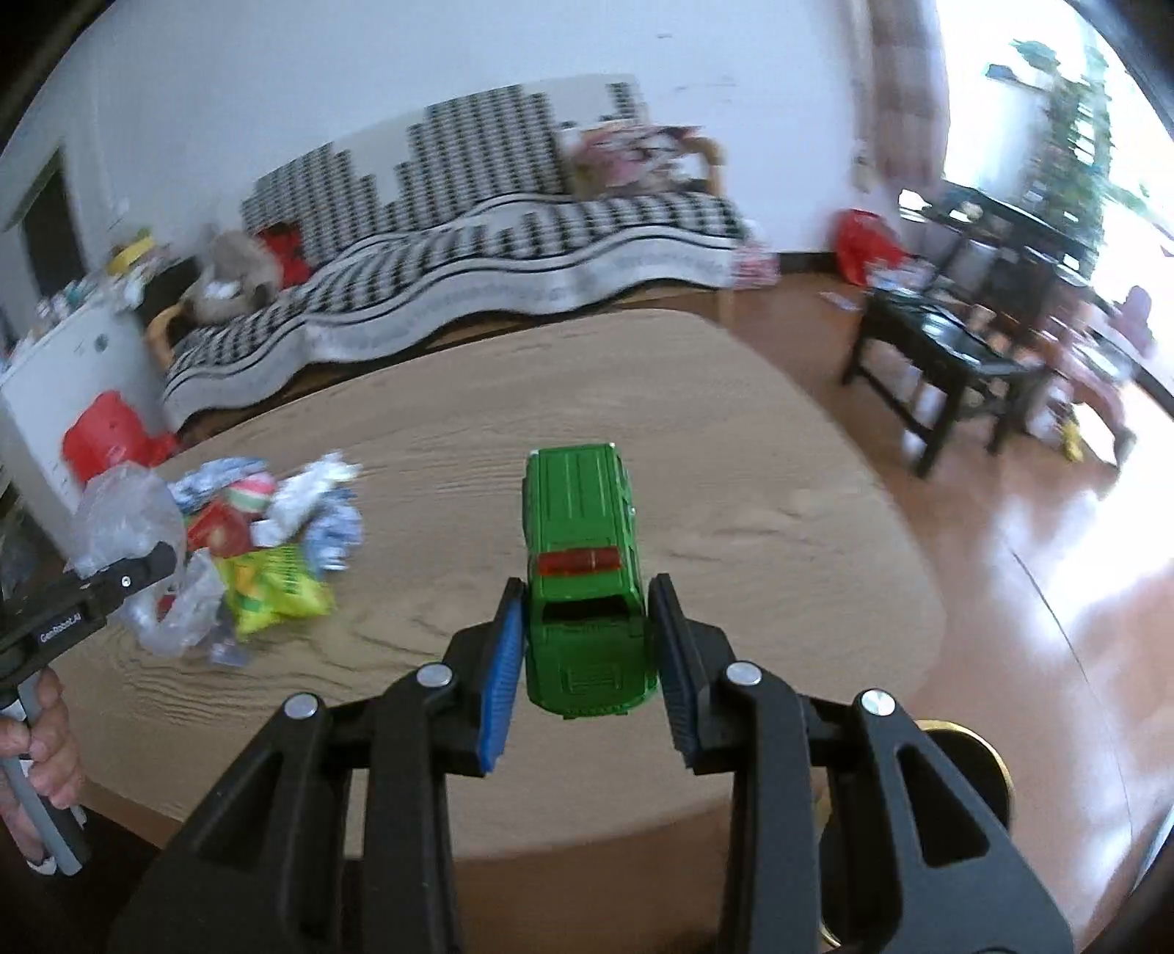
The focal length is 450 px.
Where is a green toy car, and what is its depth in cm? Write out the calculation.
Position in the image: (582, 579)
Edge pixels: (528, 587), (641, 575)
Size in the image = √((641 − 528)² + (587 − 575)²) = 114 px
True size ≈ 2.9 cm
Distance from the camera = focal length × true size ÷ size in the image = 450 × 2.9 ÷ 114 = 11.4 cm
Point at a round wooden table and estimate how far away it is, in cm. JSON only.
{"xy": [734, 456], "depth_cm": 33.2}
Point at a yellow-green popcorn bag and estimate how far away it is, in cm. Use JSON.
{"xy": [274, 587], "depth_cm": 24.1}
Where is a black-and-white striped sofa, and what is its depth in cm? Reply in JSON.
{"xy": [469, 243], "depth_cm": 90.7}
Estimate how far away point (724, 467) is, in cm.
32.4
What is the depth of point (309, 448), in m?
0.432
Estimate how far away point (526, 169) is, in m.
1.181
